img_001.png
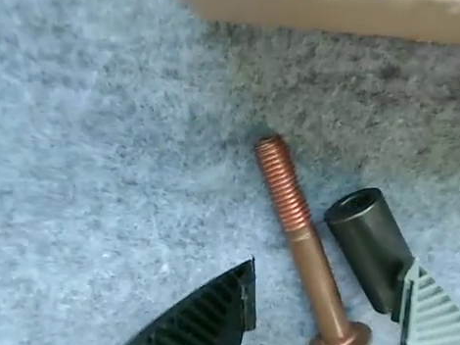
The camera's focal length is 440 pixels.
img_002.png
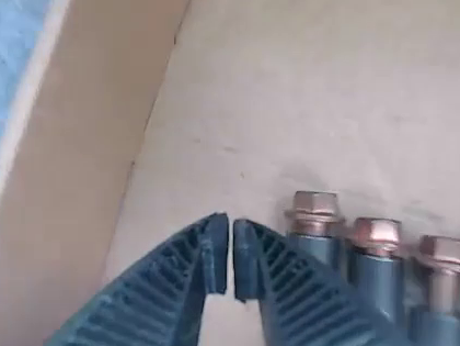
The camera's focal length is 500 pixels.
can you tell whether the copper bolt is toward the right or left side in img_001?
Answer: right
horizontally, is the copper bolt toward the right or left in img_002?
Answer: right
